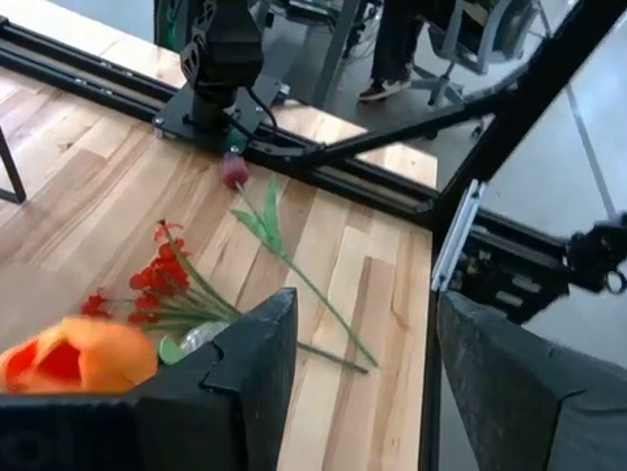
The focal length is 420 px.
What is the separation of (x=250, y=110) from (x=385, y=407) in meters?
0.450

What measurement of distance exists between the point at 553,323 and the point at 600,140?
193.6 centimetres

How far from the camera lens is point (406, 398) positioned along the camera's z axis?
1.469 feet

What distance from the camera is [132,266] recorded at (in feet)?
1.518

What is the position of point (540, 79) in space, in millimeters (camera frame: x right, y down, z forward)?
(235, -162, 425)

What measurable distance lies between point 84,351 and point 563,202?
2.723m

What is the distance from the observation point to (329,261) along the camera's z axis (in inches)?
21.11

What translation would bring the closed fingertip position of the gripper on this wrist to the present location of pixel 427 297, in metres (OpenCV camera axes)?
(0.133, 0.060, 0.433)

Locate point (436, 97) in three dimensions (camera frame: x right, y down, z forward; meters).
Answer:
(0.702, -0.782, 2.367)

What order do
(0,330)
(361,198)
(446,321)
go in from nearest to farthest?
(446,321), (0,330), (361,198)

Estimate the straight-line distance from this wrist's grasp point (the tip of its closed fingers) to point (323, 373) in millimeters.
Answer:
355

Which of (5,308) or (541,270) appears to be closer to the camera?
(5,308)

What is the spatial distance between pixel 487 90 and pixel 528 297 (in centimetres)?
35.2

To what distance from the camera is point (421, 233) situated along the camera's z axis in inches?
24.15

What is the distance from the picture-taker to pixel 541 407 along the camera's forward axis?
63mm

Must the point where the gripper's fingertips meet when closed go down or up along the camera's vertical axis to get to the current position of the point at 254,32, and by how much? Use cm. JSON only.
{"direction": "up", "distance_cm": 26.3}

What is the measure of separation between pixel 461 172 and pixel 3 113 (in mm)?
584

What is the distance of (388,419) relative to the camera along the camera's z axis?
1.405 ft

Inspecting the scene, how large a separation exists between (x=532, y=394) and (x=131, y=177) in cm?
54.8

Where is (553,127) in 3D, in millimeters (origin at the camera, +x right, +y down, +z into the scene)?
(1717, -773, 2928)

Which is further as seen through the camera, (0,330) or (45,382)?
(0,330)

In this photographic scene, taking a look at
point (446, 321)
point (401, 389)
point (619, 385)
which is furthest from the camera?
point (401, 389)

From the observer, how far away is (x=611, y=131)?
10.185ft

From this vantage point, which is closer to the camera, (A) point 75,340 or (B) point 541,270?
(A) point 75,340

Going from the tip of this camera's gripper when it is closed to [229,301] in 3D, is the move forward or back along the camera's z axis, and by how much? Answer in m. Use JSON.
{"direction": "forward", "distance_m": 0.356}

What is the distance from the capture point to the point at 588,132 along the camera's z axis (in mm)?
2980

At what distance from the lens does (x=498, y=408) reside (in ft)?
0.249
